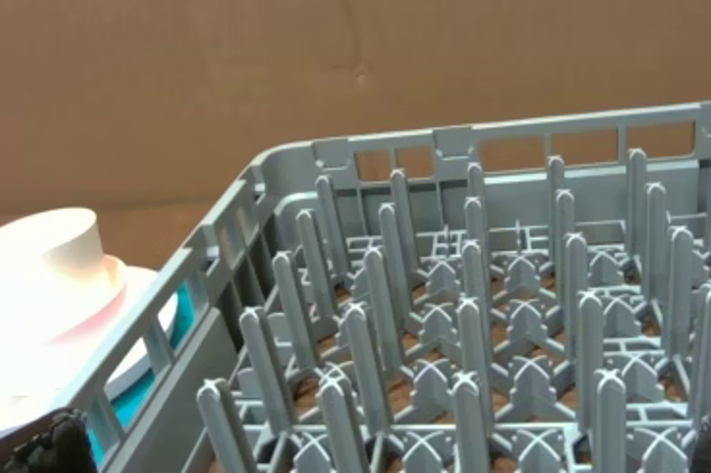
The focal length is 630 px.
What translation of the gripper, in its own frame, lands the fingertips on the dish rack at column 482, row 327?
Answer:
48 mm to the right; 121 mm down; 207 mm forward
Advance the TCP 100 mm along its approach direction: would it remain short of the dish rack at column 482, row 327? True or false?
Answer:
true
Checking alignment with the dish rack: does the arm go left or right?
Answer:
right
